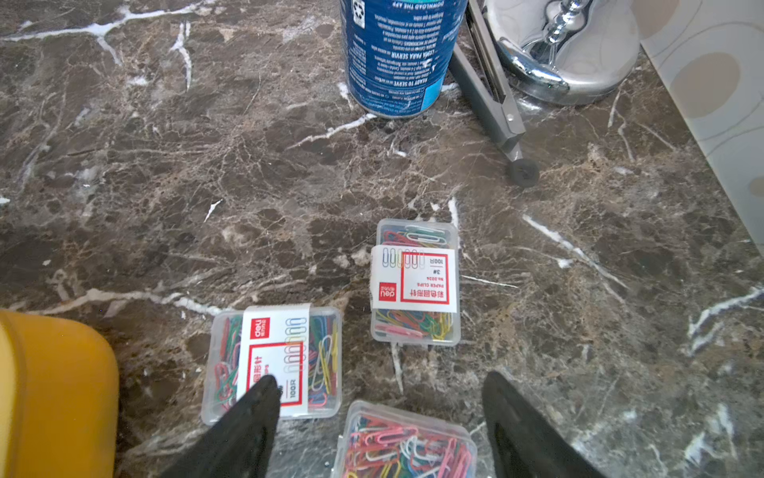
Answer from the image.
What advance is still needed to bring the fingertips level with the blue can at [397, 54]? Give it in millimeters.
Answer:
roughly 137 millimeters
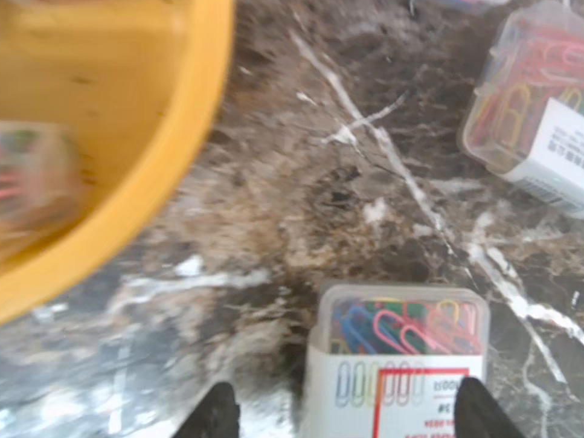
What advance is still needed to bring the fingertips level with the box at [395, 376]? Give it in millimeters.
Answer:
roughly 17 millimeters
